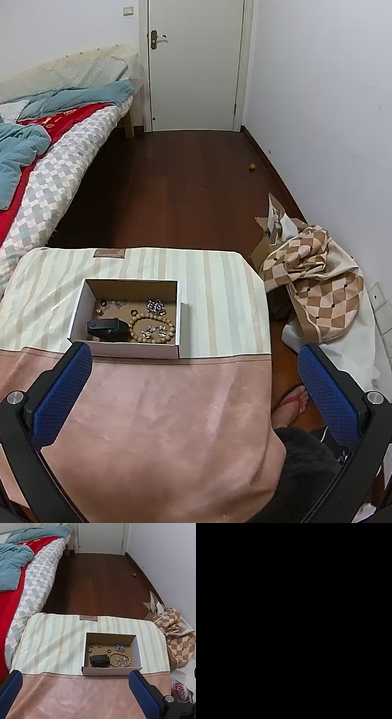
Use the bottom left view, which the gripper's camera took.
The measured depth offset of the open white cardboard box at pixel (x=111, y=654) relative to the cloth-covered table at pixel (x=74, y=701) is 115 mm.
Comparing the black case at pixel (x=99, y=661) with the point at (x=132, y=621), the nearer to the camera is the black case at pixel (x=99, y=661).
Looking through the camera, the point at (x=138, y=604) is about 1367 mm away.
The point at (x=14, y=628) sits 447 mm from the camera.
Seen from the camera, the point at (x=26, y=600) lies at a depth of 574 mm.
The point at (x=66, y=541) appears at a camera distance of 1418 mm.
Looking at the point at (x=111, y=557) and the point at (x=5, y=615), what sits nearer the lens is the point at (x=5, y=615).
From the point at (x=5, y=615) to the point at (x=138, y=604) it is 1233 mm.
